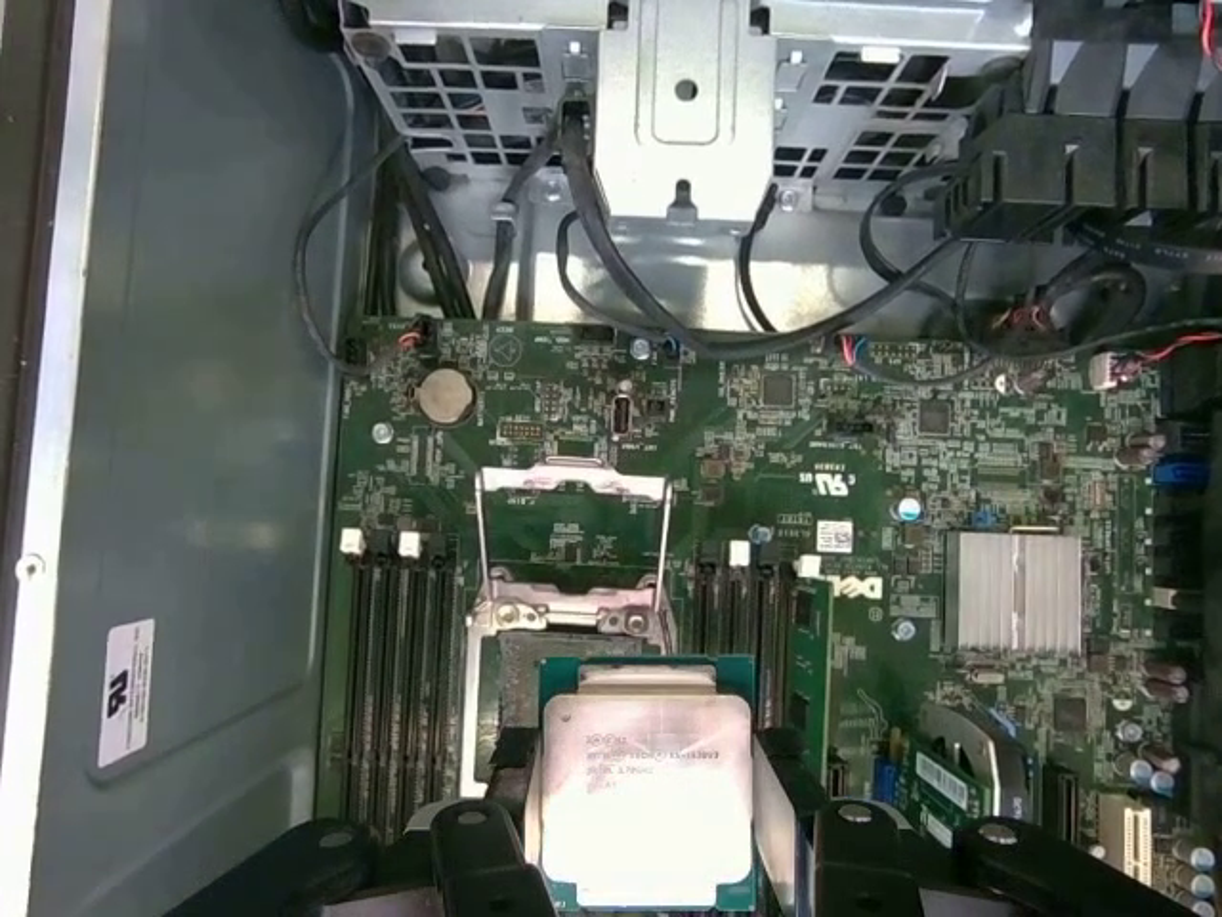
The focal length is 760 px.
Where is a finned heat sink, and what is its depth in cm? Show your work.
Position in the image: (1020, 591)
Endpoints: (948, 590), (1081, 596)
Size in the image = sqrt((1081 - 948)**2 + (596 - 590)**2) = 133 px
Real size ~ 4.7 cm
Distance from the camera = focal length * real size / size in the image = 760 * 4.7 / 133 = 26.9 cm
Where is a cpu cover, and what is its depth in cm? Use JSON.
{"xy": [573, 518], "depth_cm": 27.9}
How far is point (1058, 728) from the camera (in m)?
0.27
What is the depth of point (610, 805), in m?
0.15
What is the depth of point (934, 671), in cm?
27.3
